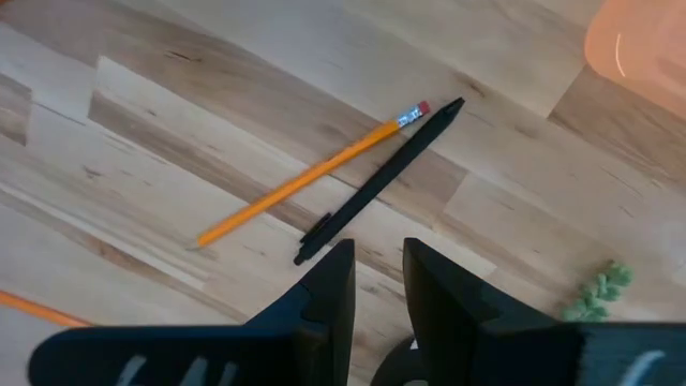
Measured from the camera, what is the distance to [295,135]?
0.210 meters

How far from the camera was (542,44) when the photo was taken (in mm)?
170

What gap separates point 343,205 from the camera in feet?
0.723

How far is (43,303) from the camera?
0.965 ft

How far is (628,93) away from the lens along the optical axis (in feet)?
0.571

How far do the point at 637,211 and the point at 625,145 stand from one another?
0.136ft

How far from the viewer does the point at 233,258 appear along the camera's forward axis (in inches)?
9.76

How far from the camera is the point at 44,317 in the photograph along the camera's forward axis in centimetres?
29.9

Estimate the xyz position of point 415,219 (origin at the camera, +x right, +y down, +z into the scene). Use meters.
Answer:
(0.040, 0.016, 0.214)

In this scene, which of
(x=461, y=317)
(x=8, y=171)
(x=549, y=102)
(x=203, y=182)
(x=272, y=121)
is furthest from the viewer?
(x=8, y=171)

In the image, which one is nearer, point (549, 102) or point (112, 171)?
point (549, 102)

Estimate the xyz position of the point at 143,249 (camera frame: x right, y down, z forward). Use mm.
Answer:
(-155, 41, 257)

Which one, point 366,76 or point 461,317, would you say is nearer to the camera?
point 461,317

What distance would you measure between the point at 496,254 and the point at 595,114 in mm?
94

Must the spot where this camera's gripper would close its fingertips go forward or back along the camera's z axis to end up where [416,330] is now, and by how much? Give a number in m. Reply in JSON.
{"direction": "back", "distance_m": 0.018}

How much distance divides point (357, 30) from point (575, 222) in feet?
0.541

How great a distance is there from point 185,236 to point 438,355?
21.9cm

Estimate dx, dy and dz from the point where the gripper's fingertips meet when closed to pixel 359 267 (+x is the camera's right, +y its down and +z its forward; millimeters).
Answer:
(-4, 31, 124)

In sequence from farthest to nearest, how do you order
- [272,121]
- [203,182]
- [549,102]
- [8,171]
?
[8,171] > [203,182] > [272,121] > [549,102]

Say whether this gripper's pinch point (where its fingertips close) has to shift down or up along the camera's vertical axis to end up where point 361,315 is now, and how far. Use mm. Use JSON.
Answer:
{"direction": "down", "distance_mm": 68}

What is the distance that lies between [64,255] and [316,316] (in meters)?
0.306

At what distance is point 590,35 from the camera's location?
0.166 meters

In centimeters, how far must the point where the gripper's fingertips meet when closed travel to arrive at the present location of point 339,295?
4.3

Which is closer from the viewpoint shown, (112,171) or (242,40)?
(242,40)

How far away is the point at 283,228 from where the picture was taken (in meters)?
0.233

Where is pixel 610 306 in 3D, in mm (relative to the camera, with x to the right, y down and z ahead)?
(165, 71, 218)

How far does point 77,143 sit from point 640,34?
1.099 feet
